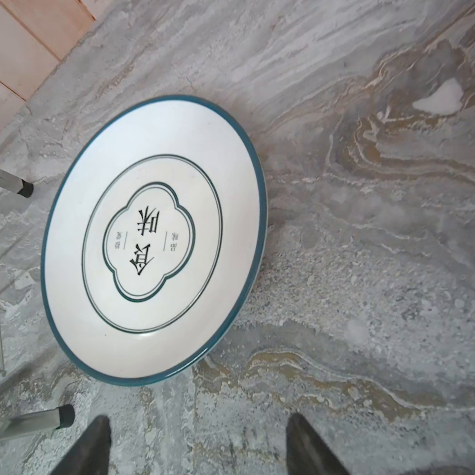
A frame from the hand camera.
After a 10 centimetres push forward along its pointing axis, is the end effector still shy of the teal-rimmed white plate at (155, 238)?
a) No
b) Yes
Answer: b
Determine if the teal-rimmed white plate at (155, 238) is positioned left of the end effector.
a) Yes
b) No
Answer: a
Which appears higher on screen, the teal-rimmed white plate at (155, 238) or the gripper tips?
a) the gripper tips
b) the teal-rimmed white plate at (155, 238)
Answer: b
